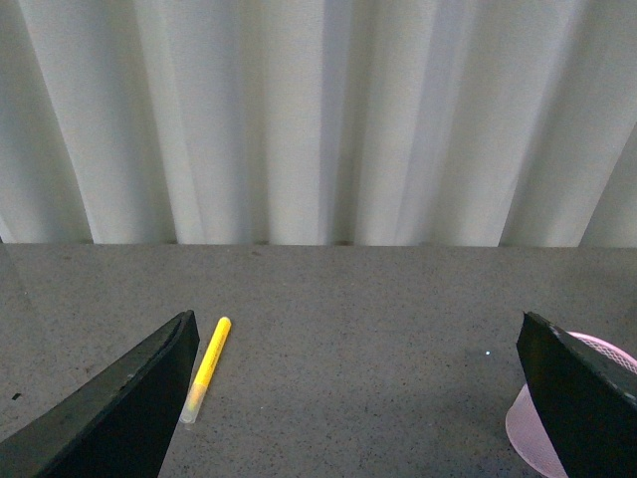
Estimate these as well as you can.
Measured in the wrist cam image, the yellow marker's vertical distance from the end effector's aim line is 246 millimetres down.
The lateral correction needed for the yellow marker is to the left.
The approach-axis offset between the TCP and the yellow marker is 213 millimetres.
